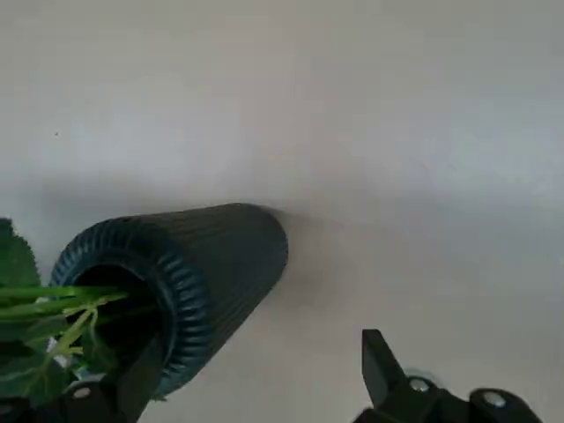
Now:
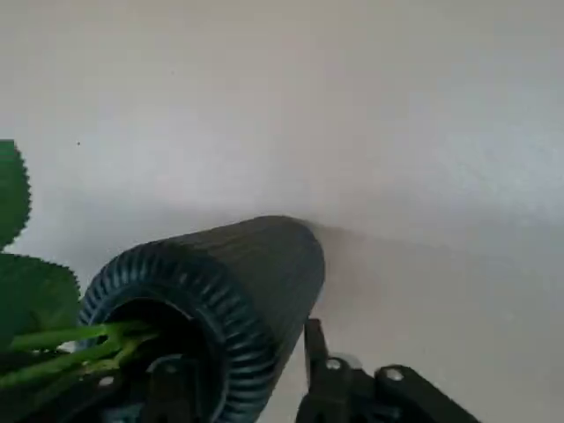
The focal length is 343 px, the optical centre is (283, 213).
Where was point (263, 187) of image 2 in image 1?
[233, 175]
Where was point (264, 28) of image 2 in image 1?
[234, 24]
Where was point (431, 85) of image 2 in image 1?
[386, 81]
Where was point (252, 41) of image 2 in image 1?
[222, 37]
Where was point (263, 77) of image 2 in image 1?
[233, 71]
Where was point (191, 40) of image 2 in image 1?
[164, 33]
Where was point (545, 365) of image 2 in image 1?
[482, 332]
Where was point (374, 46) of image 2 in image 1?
[336, 44]
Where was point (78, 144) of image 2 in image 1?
[55, 133]
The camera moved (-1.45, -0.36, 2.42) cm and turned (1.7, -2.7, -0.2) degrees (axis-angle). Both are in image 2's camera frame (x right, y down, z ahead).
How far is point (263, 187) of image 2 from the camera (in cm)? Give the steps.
Match in image 1: (233, 175)
Lens distortion: small
Without the rotation = (233, 175) rotated by (-1.7, 2.7, 0.2) degrees = (250, 185)
Shift in x = 250 − 263 = -13 px
Pixels from centre = 250 − 283 = -33 px
Depth = (focal length × move right − pixels from centre × move ahead) / shift = (343 × (-1.45) − (-33) × 2.42) / (-13) = (-497.35 − (-79.86)) / (-13) = -417.49 / (-13) = 32.1 cm
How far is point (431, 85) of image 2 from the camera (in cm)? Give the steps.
Match in image 1: (386, 81)
Lens distortion: small
Without the rotation = (386, 81) rotated by (-1.7, 2.7, 0.2) degrees = (403, 91)
Shift in x = 403 − 431 = -28 px
Pixels from centre = 403 − 283 = 120 px
Depth = (focal length × move right − pixels from centre × move ahead) / shift = (343 × (-1.45) − 120 × 2.42) / (-28) = (-497.35 − 290.4) / (-28) = -787.75 / (-28) = 28.1 cm
